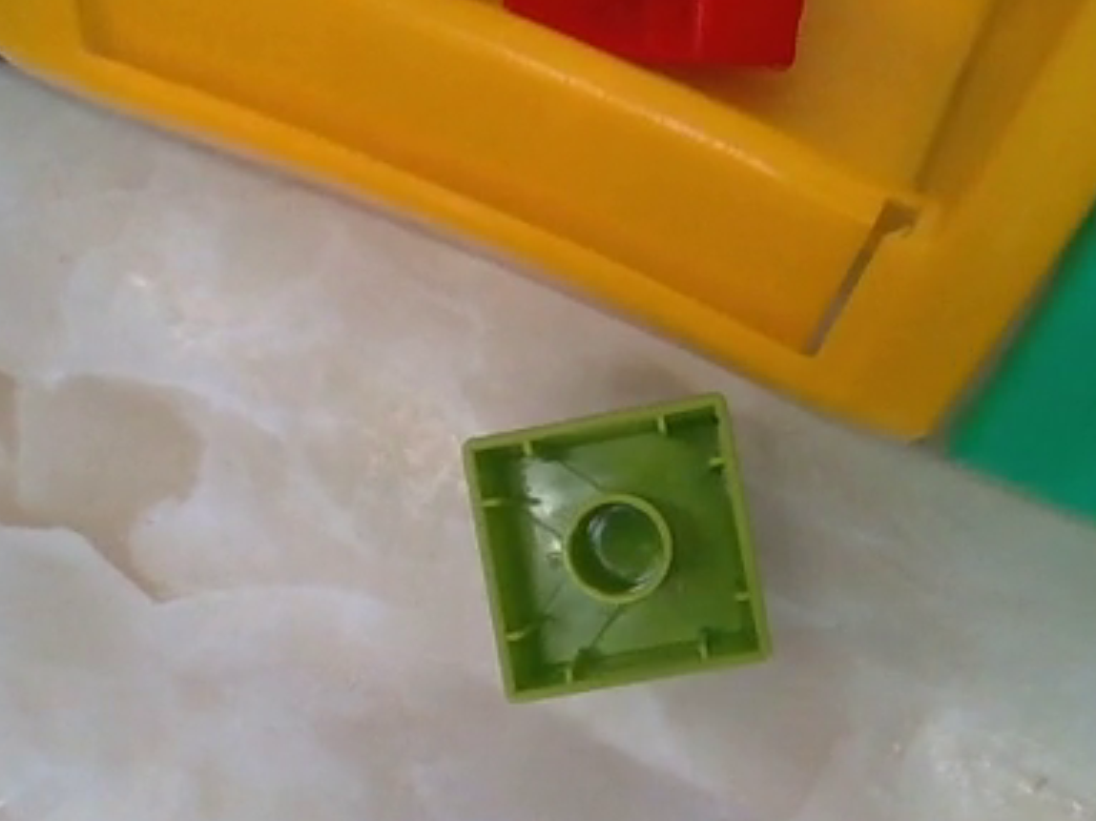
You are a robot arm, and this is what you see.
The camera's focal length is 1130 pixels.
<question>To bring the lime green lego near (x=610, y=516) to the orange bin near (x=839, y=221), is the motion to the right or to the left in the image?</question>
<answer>right</answer>
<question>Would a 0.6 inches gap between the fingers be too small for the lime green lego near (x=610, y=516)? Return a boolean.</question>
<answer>True</answer>
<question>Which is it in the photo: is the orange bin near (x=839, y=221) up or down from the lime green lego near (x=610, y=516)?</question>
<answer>up</answer>
